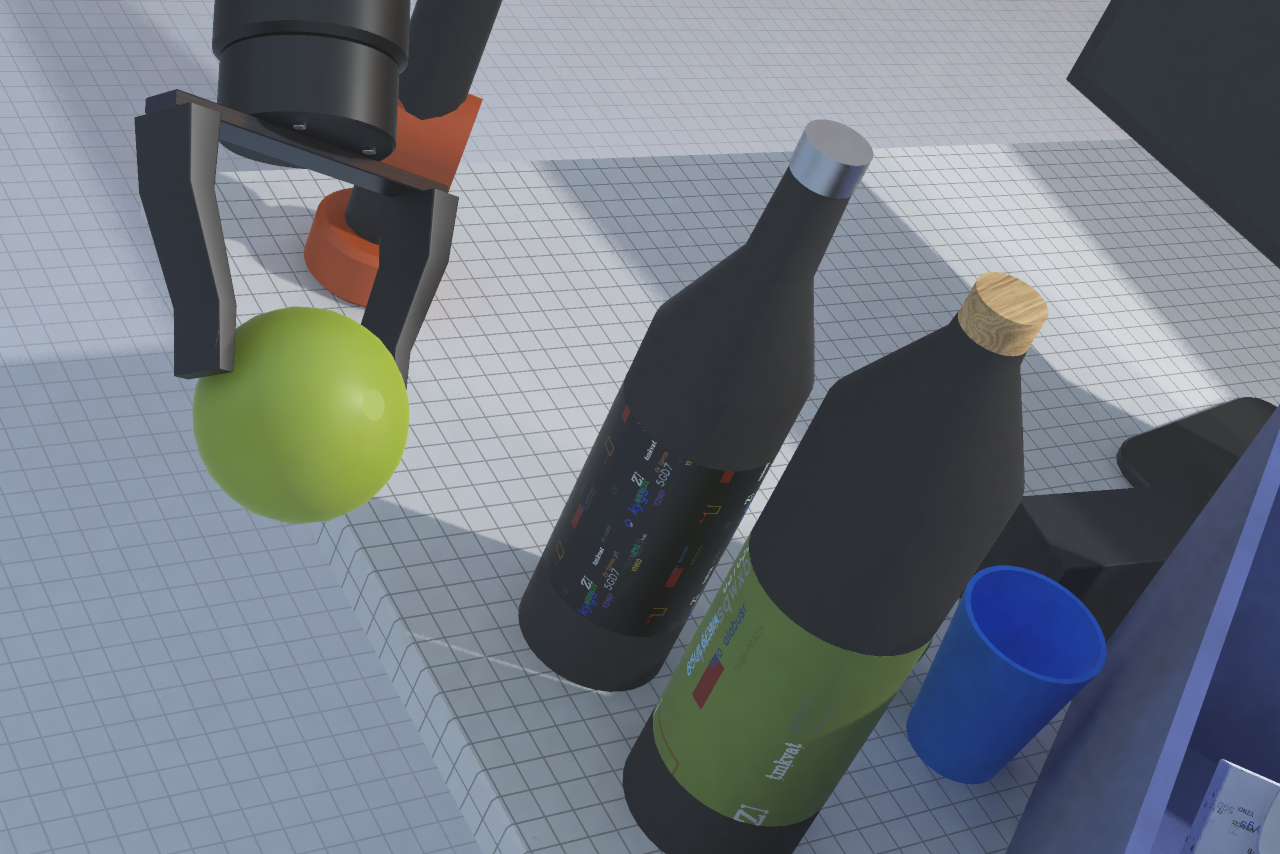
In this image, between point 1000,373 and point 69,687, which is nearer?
point 1000,373

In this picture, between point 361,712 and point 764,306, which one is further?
point 361,712

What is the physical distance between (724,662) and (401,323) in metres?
0.221

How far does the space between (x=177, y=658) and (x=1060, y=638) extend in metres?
0.928

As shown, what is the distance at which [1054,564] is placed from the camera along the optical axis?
3.720 feet

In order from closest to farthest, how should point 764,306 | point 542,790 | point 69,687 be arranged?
point 764,306
point 542,790
point 69,687

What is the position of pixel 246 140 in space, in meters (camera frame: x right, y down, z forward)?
(-0.137, -0.100, 0.777)

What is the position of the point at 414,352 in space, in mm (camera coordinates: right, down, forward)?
(-120, -40, 1189)

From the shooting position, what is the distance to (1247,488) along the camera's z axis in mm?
1002

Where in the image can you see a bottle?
(691, 435)

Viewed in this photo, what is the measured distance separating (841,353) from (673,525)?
1.216 ft

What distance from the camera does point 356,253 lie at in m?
1.178

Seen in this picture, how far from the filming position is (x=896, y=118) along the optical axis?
2888 millimetres

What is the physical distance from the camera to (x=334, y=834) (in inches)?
68.35

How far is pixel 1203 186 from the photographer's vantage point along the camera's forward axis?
134.6cm

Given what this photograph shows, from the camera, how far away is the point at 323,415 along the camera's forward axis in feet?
2.436

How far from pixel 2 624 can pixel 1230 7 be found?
3.453 feet

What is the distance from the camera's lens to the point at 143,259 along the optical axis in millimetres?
2156
